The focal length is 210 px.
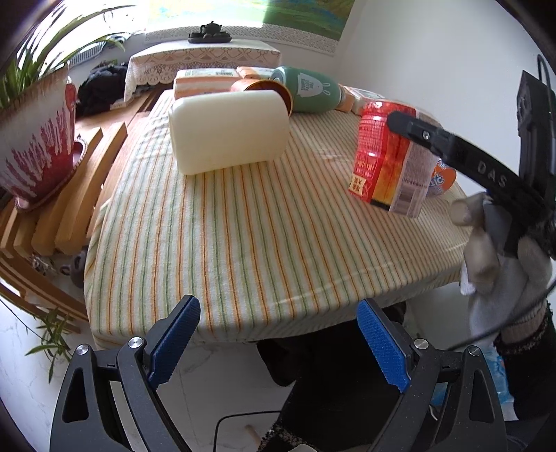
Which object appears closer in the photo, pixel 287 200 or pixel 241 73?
pixel 287 200

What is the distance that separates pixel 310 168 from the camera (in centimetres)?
23.1

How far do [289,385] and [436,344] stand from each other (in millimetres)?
813

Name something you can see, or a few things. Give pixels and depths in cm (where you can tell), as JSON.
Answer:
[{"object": "potted plant", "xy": [38, 139]}, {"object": "brown cup", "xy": [264, 87]}, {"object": "red wrapped cup", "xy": [386, 156], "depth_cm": 14.8}, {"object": "worktop", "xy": [243, 250], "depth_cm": 15.6}, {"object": "cream cup", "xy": [229, 134], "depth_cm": 15.4}, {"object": "green bottle", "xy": [306, 90], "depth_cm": 26.3}]

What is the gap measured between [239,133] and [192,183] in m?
0.063

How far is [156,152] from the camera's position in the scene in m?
0.195

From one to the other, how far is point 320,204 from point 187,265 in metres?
0.131

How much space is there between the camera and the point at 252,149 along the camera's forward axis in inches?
6.89

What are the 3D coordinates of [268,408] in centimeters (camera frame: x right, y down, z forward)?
(-3.9, 67.3, 64.1)

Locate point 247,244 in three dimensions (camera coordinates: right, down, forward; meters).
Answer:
(-0.024, 0.005, 0.160)

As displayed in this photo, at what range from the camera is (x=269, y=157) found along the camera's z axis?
0.641 feet

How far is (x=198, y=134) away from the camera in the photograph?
14.2 cm

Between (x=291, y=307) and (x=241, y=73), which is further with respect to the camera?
(x=241, y=73)

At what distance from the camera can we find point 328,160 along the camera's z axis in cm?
24.9

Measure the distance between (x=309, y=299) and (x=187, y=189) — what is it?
0.455 feet

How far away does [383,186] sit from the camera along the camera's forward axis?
16.1 centimetres

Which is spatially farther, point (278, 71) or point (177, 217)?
point (278, 71)

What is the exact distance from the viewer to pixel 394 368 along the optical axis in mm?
63
